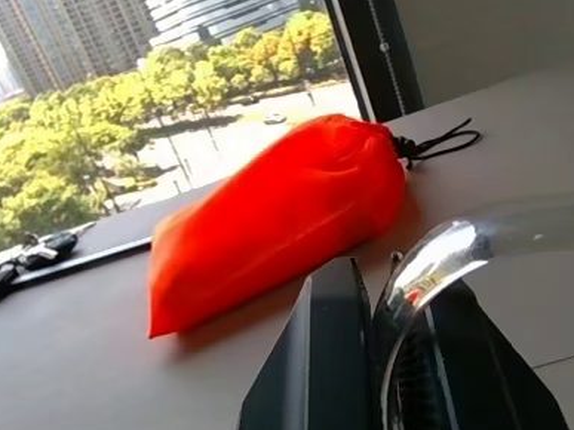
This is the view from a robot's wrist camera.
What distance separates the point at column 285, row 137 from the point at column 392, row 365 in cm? 27.2 centimeters
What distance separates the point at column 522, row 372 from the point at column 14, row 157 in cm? 153.4 centimeters
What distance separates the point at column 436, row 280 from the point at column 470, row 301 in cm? 0.5 centimeters
